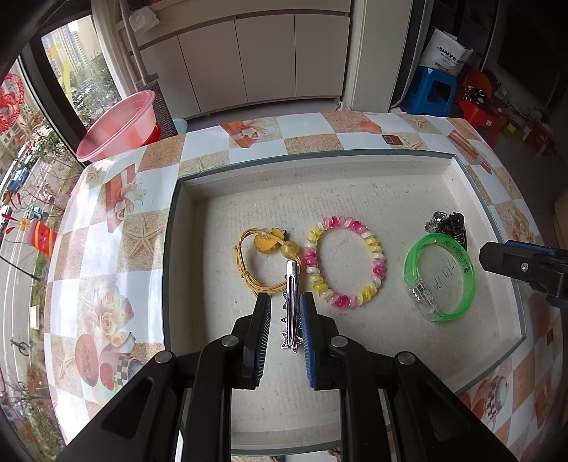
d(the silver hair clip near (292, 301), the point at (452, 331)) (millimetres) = 140
